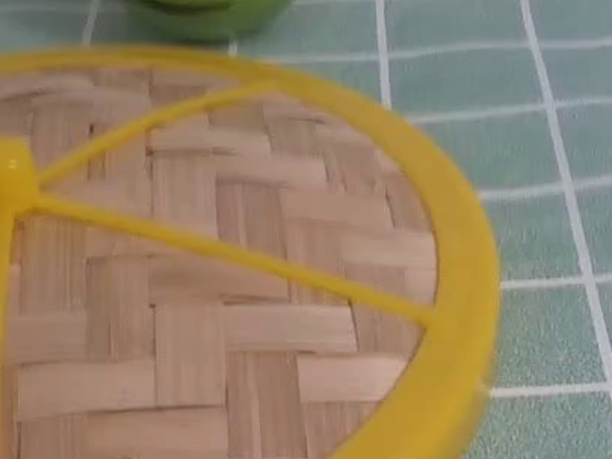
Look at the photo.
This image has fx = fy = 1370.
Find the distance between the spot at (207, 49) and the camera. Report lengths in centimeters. 45.9 centimeters or so.
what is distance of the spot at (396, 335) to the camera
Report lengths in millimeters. About 303 millimeters from the camera.
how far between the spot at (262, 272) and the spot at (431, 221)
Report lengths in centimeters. It's about 5.0 centimeters.
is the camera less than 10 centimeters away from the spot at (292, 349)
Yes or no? no
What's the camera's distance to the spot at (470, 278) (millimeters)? Approximately 321 millimeters.
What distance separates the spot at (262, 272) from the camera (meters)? That's 0.314 meters.
